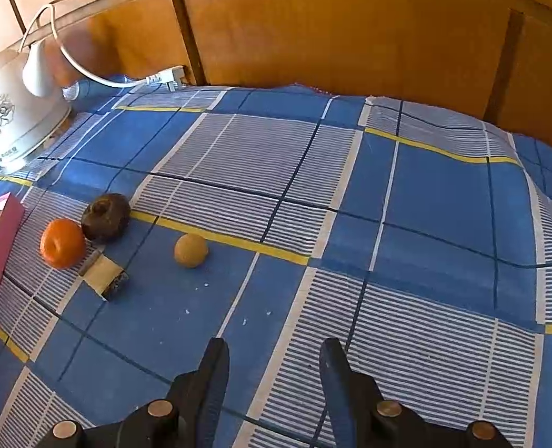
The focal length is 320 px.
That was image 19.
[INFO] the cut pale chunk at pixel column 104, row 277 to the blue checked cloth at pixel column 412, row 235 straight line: 0.22 m
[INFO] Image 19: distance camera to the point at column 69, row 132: 0.39 m
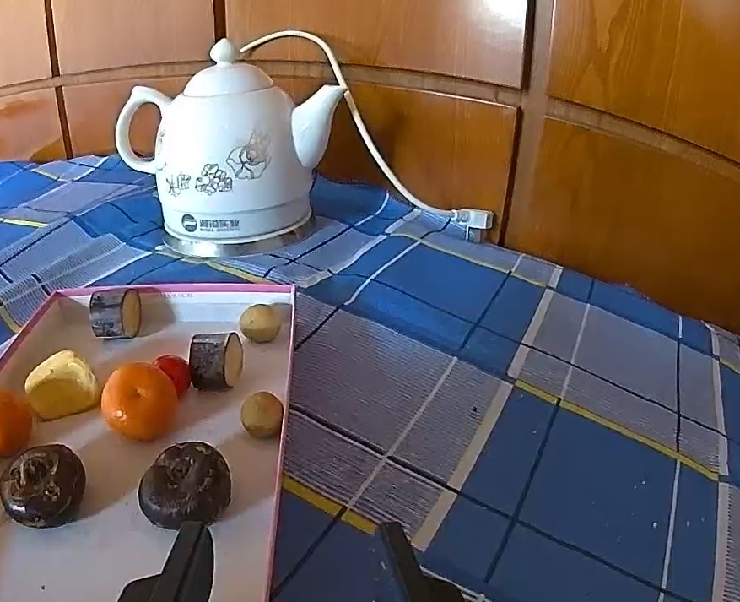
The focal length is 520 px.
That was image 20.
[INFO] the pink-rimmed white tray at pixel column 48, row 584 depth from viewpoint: 0.17 m
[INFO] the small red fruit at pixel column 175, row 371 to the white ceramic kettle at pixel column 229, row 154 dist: 0.22 m
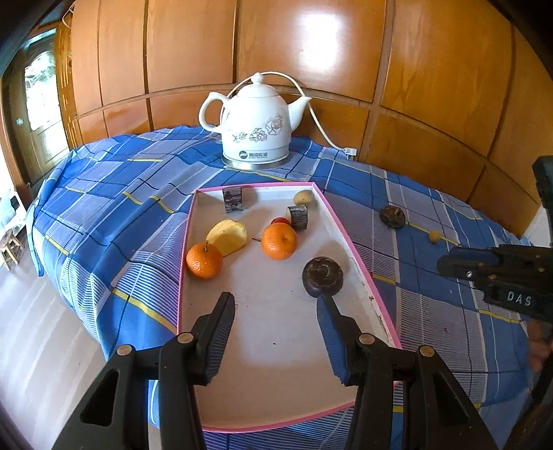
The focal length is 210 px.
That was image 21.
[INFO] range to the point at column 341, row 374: 0.06 m
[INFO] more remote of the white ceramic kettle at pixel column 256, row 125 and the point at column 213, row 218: the white ceramic kettle at pixel column 256, row 125
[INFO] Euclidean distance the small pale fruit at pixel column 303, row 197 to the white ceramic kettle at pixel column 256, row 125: 0.17 m
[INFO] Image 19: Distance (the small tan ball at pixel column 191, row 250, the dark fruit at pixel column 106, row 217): 0.09 m
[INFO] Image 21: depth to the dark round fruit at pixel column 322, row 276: 0.21 m
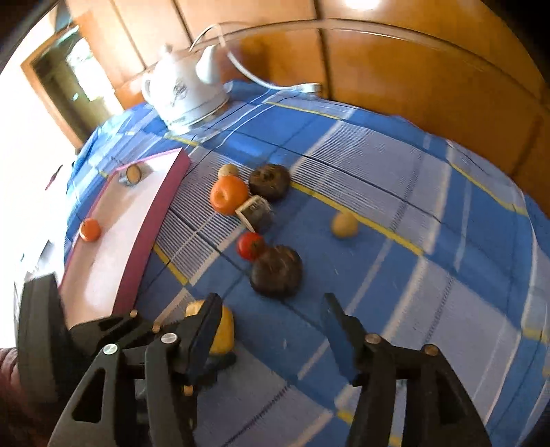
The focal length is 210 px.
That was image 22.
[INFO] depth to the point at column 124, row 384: 0.05 m
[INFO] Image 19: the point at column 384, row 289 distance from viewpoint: 0.20 m
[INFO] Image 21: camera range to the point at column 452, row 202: 0.43 m
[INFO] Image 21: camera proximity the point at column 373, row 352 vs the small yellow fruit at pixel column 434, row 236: the point at column 373, row 352
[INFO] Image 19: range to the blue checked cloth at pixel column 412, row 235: 0.22 m
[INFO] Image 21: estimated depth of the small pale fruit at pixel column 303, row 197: 0.31 m
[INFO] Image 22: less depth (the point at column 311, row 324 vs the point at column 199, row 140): the point at column 311, row 324
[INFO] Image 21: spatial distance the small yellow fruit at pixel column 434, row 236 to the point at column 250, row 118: 0.40 m
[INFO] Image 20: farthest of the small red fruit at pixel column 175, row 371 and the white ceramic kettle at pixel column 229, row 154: the white ceramic kettle
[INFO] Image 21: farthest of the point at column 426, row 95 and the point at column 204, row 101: the point at column 204, row 101
